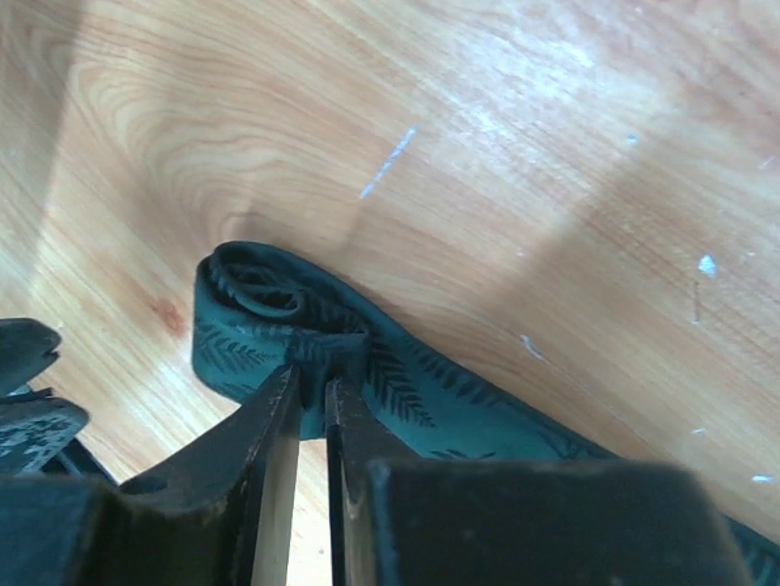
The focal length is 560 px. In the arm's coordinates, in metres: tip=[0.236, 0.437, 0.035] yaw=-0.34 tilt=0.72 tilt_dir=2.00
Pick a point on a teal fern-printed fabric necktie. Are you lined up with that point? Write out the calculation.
Teal fern-printed fabric necktie: pixel (280, 314)
Where the gripper would land if it went straight down: (347, 351)
Gap right in the picture ≈ -0.007 m
Gap up in the picture ≈ 0.018 m
Picture right, in the arm's axes = (cos(yaw), sin(yaw)) = (cos(-0.34), sin(-0.34)) = (0.943, -0.333)
Picture up, in the arm's axes = (-sin(yaw), cos(yaw)) = (0.333, 0.943)
Move = gap right × picture right + gap up × picture up = -0.007 × (0.943, -0.333) + 0.018 × (0.333, 0.943) = (-0.001, 0.019) m
Target = tip + move = (0.236, 0.437) + (-0.001, 0.019) = (0.235, 0.456) m
Distance to move = √((-0.001)² + 0.019²) = 0.019 m
Lined up (within 0.02 m)? 0.019 < 0.02, so yes
